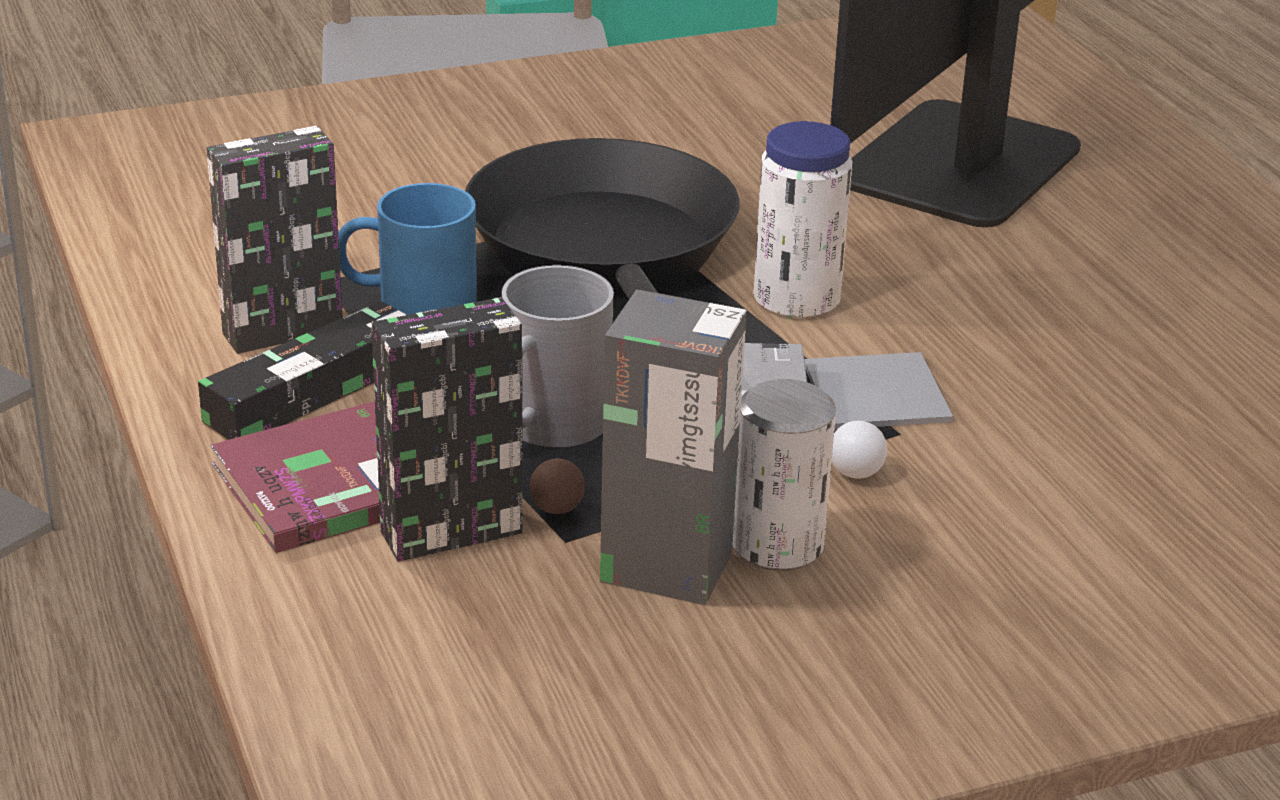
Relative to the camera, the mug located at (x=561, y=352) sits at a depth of 1.64 m.
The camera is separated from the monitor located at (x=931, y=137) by 2.14 m.
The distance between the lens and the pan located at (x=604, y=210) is 2.00 m.
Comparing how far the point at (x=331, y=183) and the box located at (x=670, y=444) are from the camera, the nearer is the box located at (x=670, y=444).
